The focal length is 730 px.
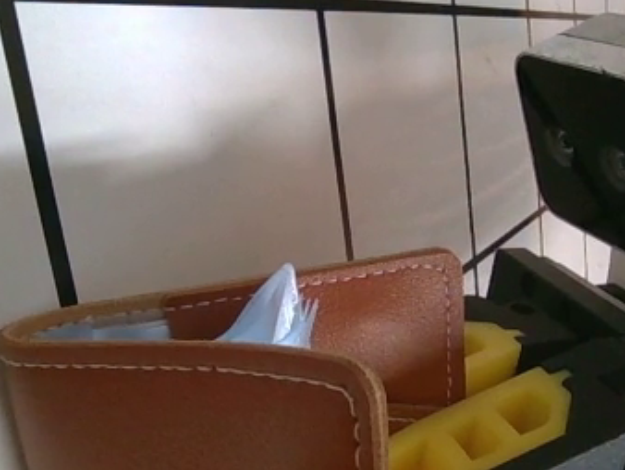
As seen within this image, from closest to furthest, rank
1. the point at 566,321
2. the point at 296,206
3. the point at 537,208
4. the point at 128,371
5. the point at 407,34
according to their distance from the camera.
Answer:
the point at 128,371 < the point at 566,321 < the point at 296,206 < the point at 407,34 < the point at 537,208

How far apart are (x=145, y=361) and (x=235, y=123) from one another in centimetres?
9.0

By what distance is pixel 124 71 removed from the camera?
14.3cm

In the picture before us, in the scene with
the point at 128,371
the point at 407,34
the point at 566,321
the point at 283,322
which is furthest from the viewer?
the point at 407,34

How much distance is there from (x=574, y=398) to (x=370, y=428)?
78 millimetres

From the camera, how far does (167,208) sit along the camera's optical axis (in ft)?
0.50

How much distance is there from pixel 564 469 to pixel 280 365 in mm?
70

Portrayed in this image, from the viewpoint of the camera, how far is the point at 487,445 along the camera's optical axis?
0.13 meters

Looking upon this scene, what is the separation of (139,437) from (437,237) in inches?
7.42

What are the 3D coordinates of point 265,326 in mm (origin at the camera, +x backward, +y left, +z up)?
(-118, 8, -15)

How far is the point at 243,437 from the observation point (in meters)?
0.09

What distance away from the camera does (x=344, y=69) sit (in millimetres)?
213

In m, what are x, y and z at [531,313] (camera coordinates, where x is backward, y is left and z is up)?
(-0.176, -0.053, -0.019)

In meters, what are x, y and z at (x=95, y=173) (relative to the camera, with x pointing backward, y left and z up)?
(-0.136, 0.040, 0.011)

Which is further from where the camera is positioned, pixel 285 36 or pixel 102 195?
pixel 285 36

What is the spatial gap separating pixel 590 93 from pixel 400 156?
110 millimetres

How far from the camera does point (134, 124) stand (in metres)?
0.14

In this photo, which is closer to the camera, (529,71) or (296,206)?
(529,71)

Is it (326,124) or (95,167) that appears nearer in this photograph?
(95,167)

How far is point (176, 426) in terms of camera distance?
91mm

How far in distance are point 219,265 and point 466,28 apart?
17.8 cm

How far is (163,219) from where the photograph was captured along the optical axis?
15.1 centimetres

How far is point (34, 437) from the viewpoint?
0.11m
